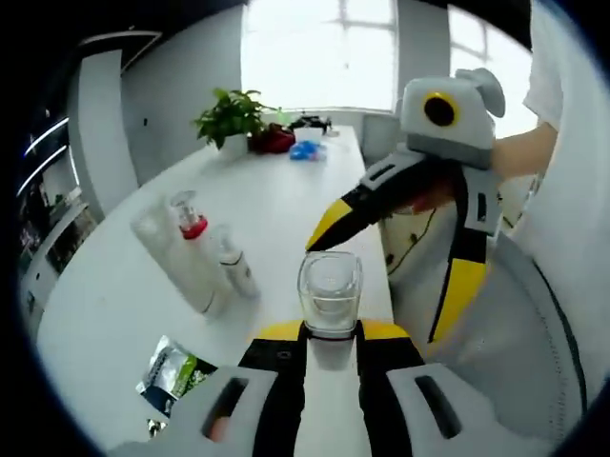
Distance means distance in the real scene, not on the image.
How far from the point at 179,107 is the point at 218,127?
6.764 ft

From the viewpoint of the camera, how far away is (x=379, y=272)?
1.050 ft

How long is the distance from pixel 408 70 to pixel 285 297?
2367 mm

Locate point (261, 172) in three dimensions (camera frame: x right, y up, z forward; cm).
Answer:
(-23.2, 22.8, 69.3)

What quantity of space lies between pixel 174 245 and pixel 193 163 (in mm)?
1046

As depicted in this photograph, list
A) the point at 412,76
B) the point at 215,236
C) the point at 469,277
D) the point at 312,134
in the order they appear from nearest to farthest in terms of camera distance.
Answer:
1. the point at 469,277
2. the point at 215,236
3. the point at 312,134
4. the point at 412,76

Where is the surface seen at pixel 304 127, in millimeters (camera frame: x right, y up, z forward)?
(-133, 702, 1181)

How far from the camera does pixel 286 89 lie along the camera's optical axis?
5.720 feet

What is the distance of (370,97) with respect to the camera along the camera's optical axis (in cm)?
178.0

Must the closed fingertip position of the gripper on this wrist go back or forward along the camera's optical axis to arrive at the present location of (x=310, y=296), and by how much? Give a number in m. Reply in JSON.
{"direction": "back", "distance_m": 0.040}

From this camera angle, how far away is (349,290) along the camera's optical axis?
83 millimetres

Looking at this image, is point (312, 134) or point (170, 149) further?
point (170, 149)

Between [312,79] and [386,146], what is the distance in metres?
1.191

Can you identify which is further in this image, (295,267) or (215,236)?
(295,267)

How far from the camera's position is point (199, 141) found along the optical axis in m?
2.025

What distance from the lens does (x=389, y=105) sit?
180.8cm

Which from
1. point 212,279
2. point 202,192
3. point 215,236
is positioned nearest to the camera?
point 215,236

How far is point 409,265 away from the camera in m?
0.284

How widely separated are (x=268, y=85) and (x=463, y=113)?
2.347 m

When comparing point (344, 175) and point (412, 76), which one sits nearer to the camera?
point (344, 175)

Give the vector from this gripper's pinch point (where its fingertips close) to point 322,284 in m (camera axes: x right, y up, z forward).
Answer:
(0.002, 0.029, -0.039)

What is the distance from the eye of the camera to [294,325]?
0.336 feet

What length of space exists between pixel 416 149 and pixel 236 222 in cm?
41.0

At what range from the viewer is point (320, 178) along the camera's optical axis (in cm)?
62.8

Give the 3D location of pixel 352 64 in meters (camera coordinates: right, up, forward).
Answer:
(0.286, 1.788, 1.540)

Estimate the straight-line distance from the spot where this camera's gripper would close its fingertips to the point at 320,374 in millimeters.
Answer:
134

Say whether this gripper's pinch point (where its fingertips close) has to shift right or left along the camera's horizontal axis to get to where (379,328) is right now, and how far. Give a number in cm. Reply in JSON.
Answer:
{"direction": "right", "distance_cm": 3.1}
